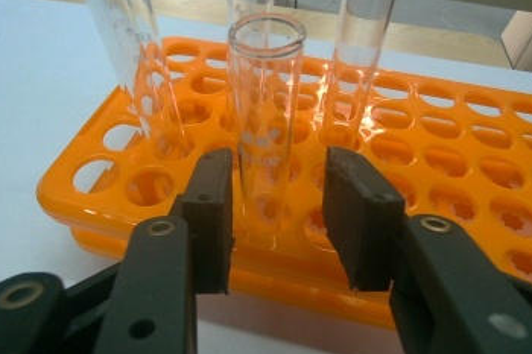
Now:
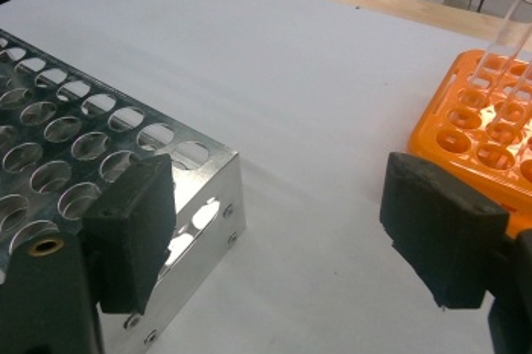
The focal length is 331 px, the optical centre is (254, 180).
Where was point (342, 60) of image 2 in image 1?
[56, 78]
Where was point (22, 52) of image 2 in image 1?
out of view
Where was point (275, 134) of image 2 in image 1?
out of view
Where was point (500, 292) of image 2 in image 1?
on the gripper
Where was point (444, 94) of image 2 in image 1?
[108, 108]
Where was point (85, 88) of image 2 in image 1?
out of view
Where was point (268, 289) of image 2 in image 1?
out of view
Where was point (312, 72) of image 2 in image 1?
[8, 101]
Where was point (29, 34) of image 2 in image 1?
out of view
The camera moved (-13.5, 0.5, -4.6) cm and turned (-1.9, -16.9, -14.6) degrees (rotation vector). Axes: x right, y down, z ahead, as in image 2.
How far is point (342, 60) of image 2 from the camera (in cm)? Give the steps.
Match in image 1: (56, 78)
Lens distortion: small
Without the rotation = (56, 78) rotated by (1.9, 16.9, 14.6) degrees = (198, 47)
Shift in x = 198 - 342 = -144 px
Pixels from centre = 198 - 254 = -56 px
Depth = (focal length * move right - pixels from centre * move ahead) / shift = (331 * (-13.5) - (-56) * (-4.6)) / (-144) = (-4468.5 - 257.6) / (-144) = -4726.1 / (-144) = 32.8 cm
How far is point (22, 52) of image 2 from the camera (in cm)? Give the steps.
Match in image 1: out of view, so can't triangulate
Depth ~ 22.0 cm
